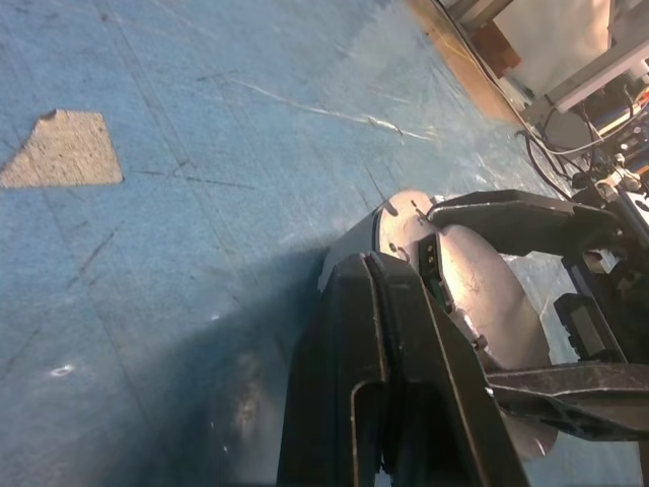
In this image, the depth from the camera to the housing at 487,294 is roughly 12.7 centimetres.
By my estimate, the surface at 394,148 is 26.1 centimetres from the camera.
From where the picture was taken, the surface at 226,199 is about 13.3 centimetres away.
